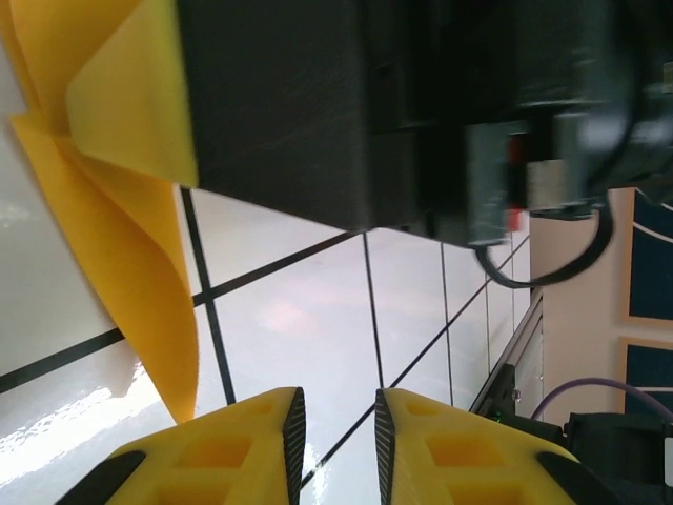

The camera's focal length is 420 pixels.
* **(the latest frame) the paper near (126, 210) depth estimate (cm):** 11.5
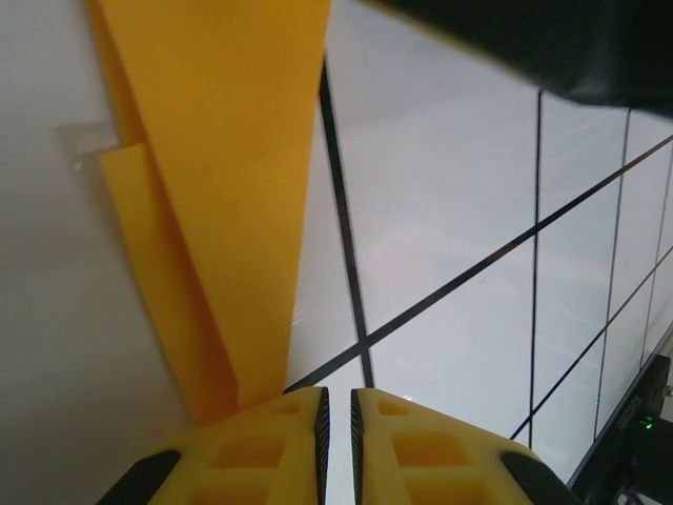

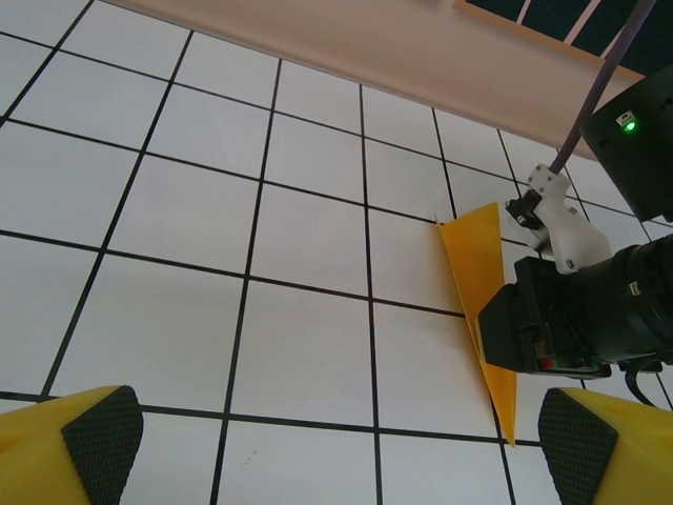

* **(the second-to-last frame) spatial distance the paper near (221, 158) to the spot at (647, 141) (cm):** 27.2
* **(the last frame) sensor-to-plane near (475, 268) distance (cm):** 37.1
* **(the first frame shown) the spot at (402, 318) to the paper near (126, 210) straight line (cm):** 18.2
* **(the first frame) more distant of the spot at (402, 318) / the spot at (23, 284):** spot at (402, 318)
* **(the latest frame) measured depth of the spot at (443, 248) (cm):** 39.7
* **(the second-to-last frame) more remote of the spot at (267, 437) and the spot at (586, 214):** spot at (586, 214)
